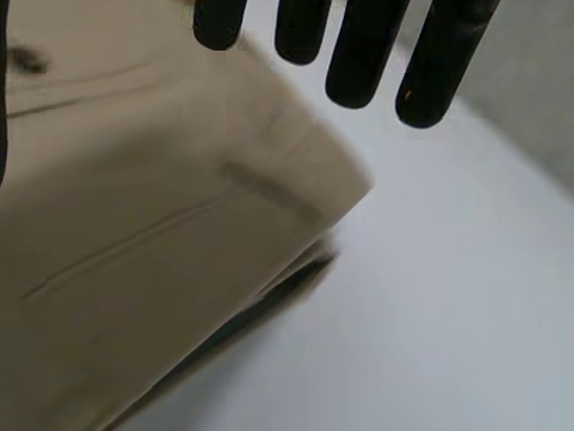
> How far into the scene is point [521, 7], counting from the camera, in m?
about 0.580m
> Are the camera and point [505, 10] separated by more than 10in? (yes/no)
yes
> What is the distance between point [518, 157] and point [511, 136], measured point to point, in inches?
about 1.3in
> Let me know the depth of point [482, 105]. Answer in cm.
about 63.3cm
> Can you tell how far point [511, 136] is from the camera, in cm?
about 63.2cm
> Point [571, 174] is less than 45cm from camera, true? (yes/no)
no
